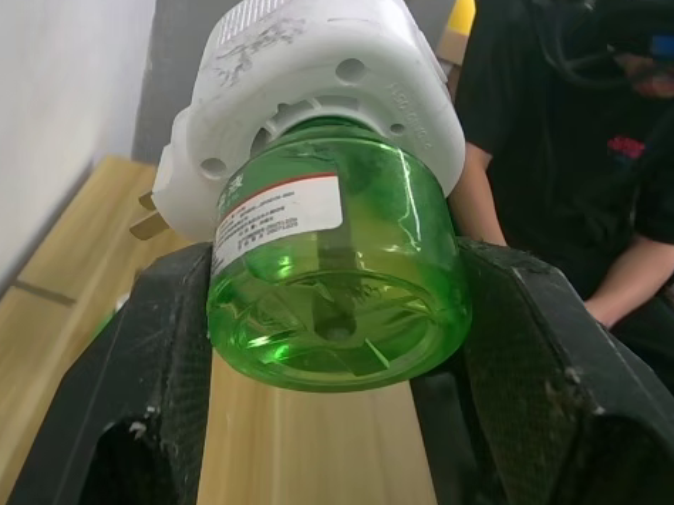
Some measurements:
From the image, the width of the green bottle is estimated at 3.7 cm.
